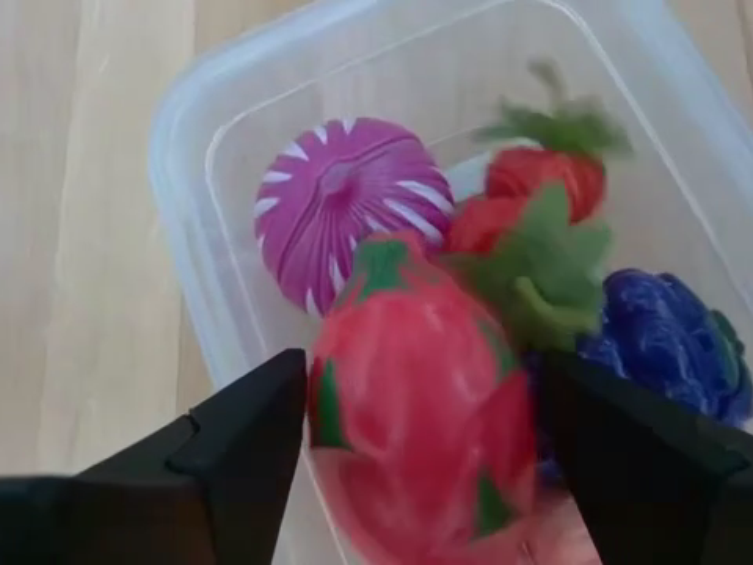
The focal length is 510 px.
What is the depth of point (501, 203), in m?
0.123
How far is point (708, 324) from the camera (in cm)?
10.8
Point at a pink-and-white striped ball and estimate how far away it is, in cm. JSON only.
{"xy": [352, 198], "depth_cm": 12.2}
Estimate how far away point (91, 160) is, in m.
0.180
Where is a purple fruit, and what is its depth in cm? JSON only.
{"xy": [659, 353], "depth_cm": 10.6}
